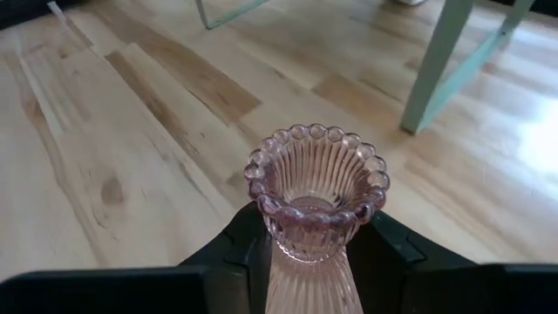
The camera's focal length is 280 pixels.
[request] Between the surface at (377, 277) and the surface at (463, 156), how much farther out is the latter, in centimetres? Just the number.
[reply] 15
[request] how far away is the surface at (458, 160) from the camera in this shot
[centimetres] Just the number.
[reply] 22
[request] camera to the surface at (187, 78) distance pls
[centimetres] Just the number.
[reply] 33
